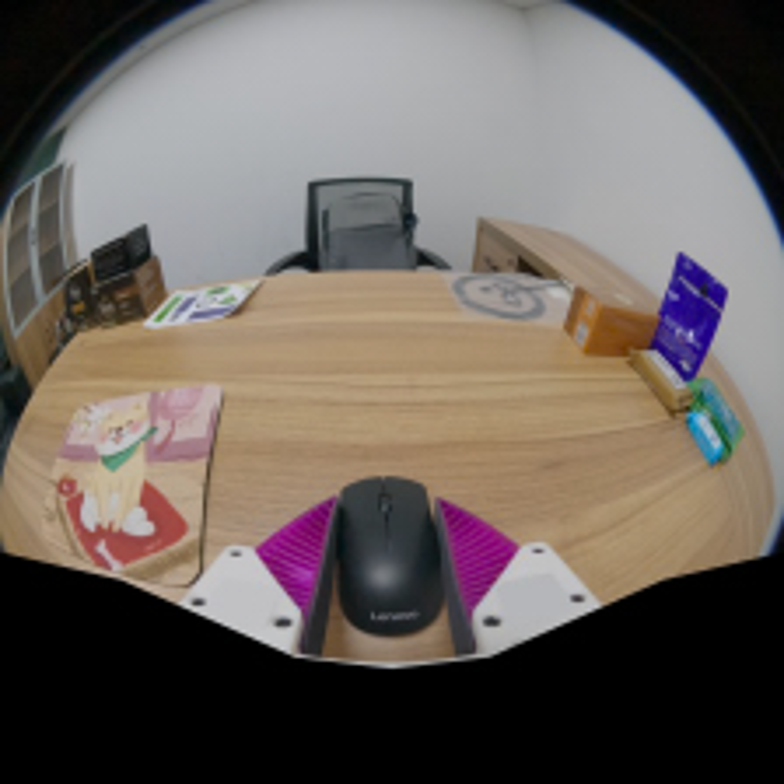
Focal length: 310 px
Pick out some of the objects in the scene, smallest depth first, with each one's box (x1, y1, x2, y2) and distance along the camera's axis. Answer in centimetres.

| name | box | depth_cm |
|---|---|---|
| small brown box | [564, 287, 658, 357] | 32.7 |
| black office chair | [266, 178, 452, 276] | 97.1 |

